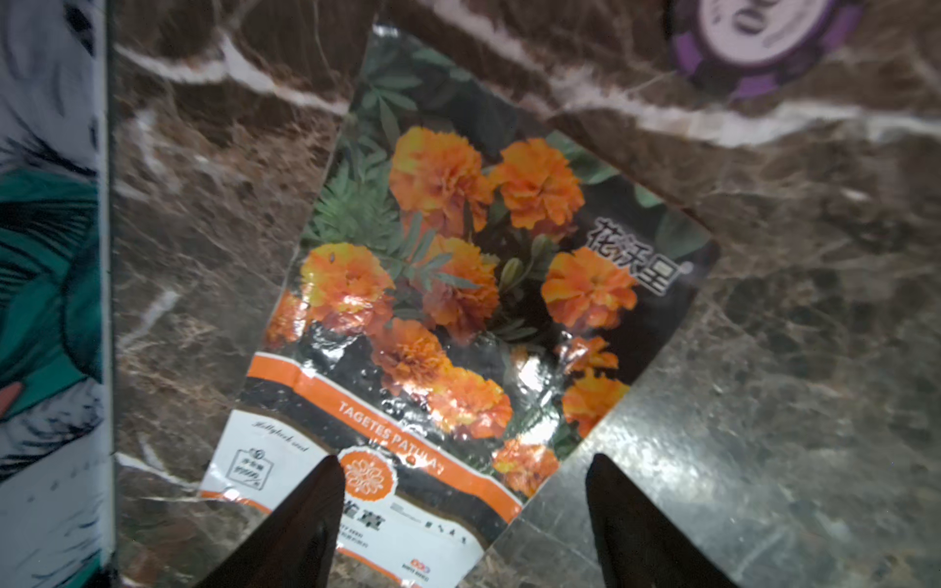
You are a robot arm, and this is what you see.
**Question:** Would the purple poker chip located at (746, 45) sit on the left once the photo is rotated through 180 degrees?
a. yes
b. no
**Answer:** a. yes

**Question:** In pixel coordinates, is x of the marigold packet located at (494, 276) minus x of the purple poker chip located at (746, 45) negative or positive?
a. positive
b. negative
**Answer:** b. negative

